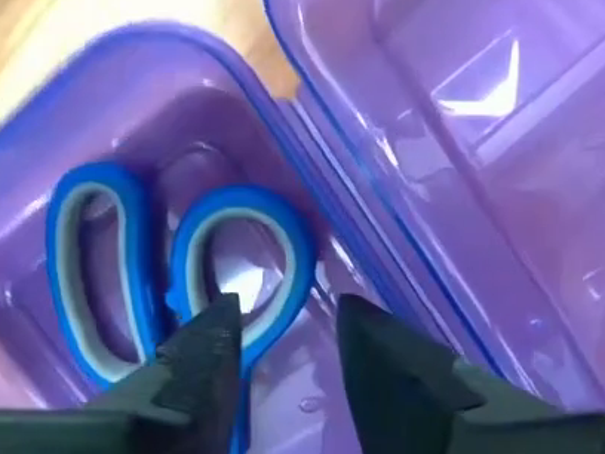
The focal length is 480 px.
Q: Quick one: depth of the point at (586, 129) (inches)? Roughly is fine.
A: 4 in
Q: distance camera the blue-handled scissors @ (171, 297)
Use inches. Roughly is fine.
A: 5 in
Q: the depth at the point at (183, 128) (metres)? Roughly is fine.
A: 0.12 m
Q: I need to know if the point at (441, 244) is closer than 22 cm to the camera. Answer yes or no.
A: yes
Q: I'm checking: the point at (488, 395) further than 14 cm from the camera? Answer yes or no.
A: no
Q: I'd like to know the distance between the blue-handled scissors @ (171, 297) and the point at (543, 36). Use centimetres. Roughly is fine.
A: 11 cm
